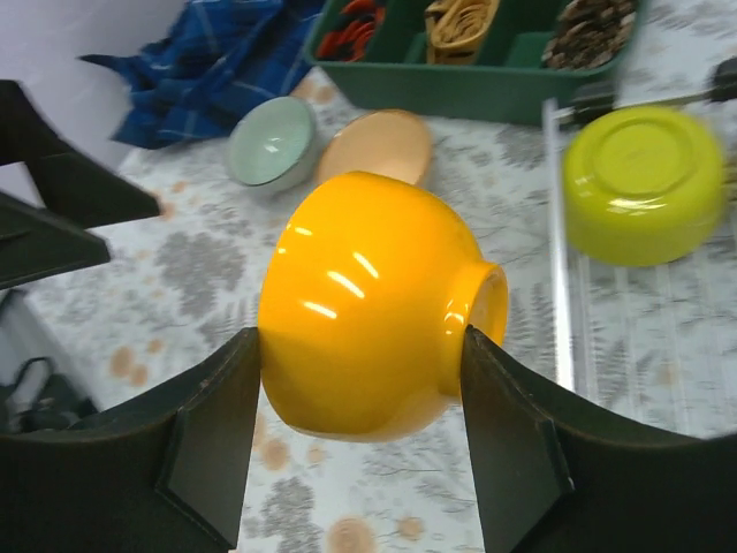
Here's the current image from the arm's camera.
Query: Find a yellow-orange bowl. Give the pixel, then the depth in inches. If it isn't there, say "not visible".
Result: (363,305), 5.3 inches
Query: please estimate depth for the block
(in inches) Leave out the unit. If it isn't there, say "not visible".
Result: not visible
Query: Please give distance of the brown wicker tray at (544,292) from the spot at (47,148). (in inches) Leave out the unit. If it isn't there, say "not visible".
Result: not visible
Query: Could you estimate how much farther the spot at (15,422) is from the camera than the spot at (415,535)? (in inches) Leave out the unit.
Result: 4.2
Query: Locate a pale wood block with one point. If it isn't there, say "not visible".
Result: not visible
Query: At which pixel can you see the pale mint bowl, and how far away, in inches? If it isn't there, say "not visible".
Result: (275,142), 20.4 inches
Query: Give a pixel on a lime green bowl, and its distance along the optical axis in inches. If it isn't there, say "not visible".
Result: (645,184), 10.7 inches
